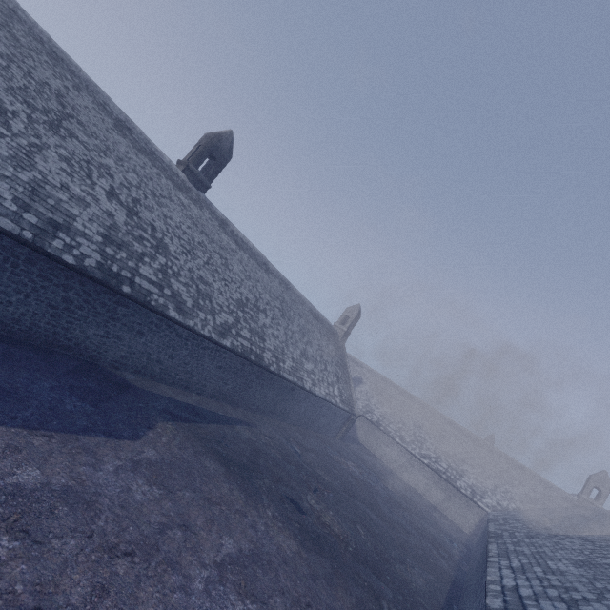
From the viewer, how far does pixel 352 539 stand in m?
12.3

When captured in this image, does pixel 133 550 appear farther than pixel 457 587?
No

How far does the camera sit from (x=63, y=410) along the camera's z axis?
812cm

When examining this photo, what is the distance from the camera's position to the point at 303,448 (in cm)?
1945

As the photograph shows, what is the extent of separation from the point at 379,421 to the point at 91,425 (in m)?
35.5

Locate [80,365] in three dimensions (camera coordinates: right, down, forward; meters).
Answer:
(-7.92, 2.14, 10.77)

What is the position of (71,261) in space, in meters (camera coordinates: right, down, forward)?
(-7.50, -1.39, 9.78)

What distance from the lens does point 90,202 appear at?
11.1 m

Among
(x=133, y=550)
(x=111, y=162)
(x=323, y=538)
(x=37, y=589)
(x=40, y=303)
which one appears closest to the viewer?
(x=37, y=589)

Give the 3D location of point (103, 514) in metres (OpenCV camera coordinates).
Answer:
(-4.05, 4.21, 6.13)

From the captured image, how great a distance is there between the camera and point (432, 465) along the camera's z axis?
33.4m

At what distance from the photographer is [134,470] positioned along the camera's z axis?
7.83 metres

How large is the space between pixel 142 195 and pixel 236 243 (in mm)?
7421

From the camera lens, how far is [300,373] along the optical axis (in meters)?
22.4

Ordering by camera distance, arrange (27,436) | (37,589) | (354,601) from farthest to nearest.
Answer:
(354,601), (27,436), (37,589)

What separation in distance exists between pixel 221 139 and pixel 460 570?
29.0 metres

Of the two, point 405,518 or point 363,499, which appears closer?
point 363,499

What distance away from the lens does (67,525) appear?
5.46 m

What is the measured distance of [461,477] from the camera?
32.4 meters

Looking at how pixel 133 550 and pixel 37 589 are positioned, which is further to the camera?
pixel 133 550

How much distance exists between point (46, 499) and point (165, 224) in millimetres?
11831

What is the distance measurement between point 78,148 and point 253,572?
589 inches

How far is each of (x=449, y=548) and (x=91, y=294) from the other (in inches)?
1024
